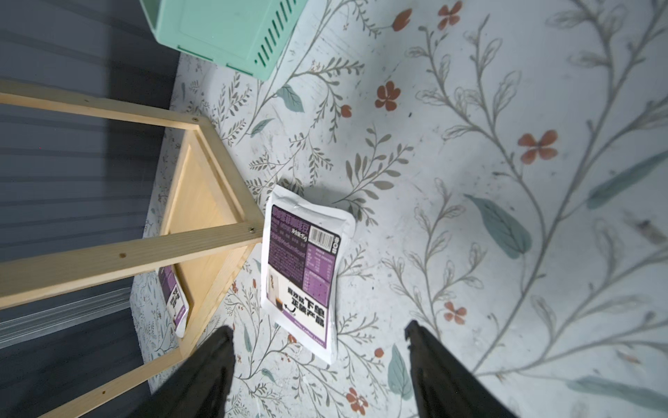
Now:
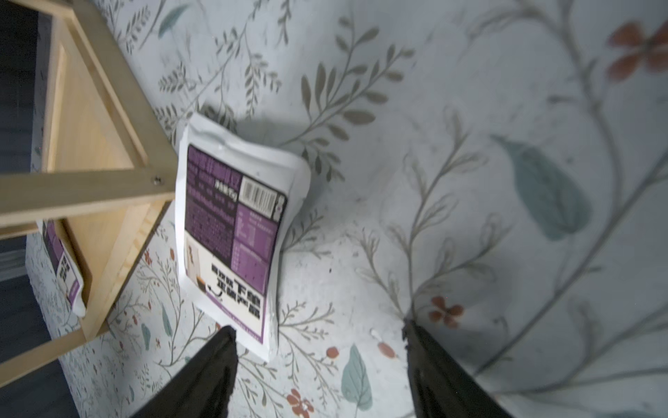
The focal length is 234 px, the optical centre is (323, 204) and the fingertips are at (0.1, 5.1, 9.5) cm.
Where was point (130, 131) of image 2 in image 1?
[233, 198]
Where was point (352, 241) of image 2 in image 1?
[386, 265]
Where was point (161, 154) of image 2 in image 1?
[252, 211]
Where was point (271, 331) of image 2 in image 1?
[332, 337]
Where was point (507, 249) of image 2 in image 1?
[487, 266]
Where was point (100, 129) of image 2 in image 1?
[212, 197]
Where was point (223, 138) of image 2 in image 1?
[296, 200]
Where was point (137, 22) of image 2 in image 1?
[236, 128]
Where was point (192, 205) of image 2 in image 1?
[275, 245]
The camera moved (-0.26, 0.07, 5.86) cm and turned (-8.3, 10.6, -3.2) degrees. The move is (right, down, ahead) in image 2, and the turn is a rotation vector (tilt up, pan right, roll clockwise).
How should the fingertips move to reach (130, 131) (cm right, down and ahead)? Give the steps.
Match in image 1: (233, 198)
Lens distortion: small
With the camera's turn undone = (233, 198) rotated by (8.3, -10.6, 3.2) degrees = (178, 154)
Parallax in x = 178 - 130 = 48 px
Pixels from centre = 178 - 323 = -145 px
Depth = (focal length · move right - pixels from centre · move ahead) / parallax = (234 · (-0.26) - (-145) · 5.86) / 48 = (-60.84 - (-849.7)) / 48 = 788.86 / 48 = 16.4 cm
Right of the camera ≈ -13.6 cm
Down from the camera ≈ -4.8 cm
From the fingertips = (right, down, depth) - fingertips = (-13.6, -4.8, 16.4) - (0.1, 5.1, 9.5) = (-13.7, -9.9, 6.9) cm
Between the fingers? no
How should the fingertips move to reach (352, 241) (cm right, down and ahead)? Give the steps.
Match in image 1: (386, 265)
Lens distortion: small
With the camera's turn undone = (386, 265) rotated by (8.3, -10.6, 3.2) degrees = (338, 231)
Parallax in x = 338 - 352 = -14 px
Pixels from centre = 338 - 323 = 15 px
Depth = (focal length · move right - pixels from centre · move ahead) / parallax = (234 · (-0.26) - 15 · 5.86) / (-14) = (-60.84 - 87.9) / (-14) = -148.74 / (-14) = 10.6 cm
Right of the camera ≈ 1.3 cm
Down from the camera ≈ 1.5 cm
From the fingertips = (right, down, depth) - fingertips = (1.3, 1.5, 10.6) - (0.1, 5.1, 9.5) = (1.2, -3.6, 1.1) cm
Between the fingers? no
